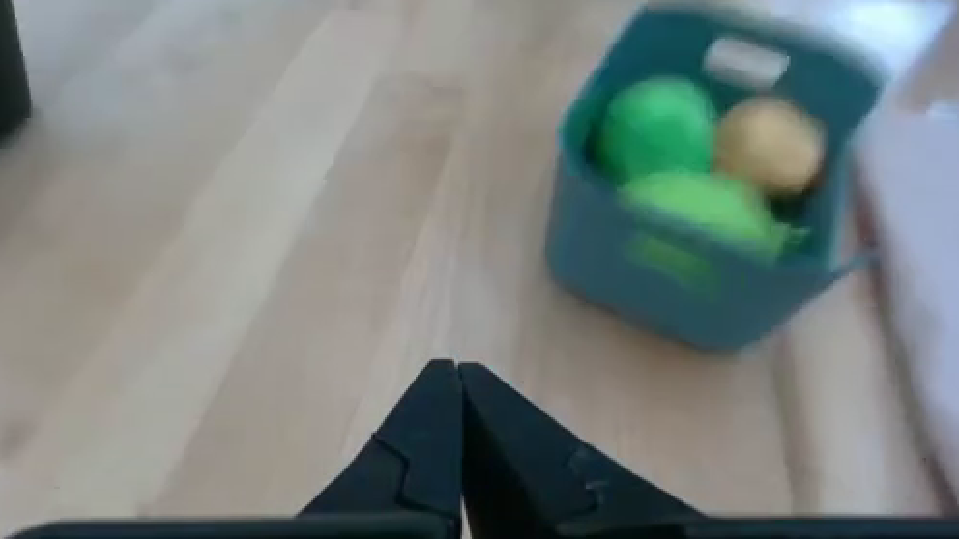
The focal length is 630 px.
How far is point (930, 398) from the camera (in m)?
0.209
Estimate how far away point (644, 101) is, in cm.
24.8
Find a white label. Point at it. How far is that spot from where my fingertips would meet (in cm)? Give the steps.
Where the fingertips would meet: pixel (463, 396), depth ≈ 11.0 cm
White label: pixel (747, 64), depth ≈ 27.5 cm
Forward = object depth − fingertip depth = 27.5 − 11.0 = 16.5 cm
Right of the fingertips ≈ 14.2 cm
Down from the fingertips ≈ -11.8 cm
Straight-line distance = √(forward² + right² + down²) = √(16.5² + 14.2² + (-11.8)²) = 24.8 cm
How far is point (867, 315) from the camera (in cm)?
24.4
